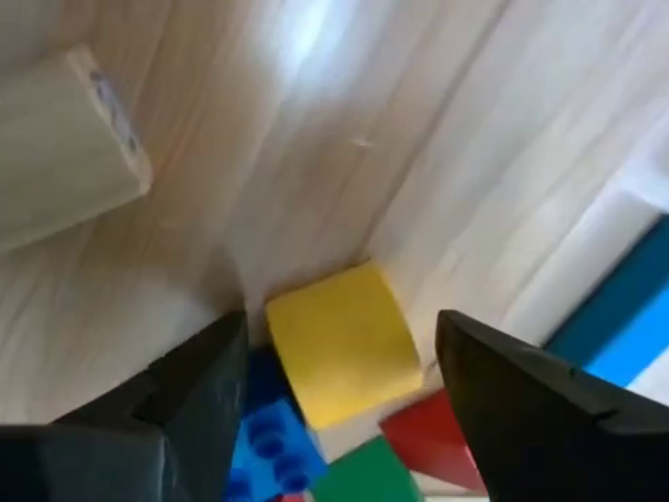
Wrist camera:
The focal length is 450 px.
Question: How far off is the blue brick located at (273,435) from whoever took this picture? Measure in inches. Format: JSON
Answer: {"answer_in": 4.2}

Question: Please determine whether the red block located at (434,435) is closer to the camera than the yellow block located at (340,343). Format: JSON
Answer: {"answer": false}

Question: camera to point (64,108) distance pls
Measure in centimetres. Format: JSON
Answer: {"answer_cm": 6.5}

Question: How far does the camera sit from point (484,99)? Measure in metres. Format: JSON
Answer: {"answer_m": 0.102}

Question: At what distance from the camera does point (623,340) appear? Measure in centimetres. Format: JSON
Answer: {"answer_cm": 13.5}

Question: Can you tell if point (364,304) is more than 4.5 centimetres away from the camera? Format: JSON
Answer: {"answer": true}

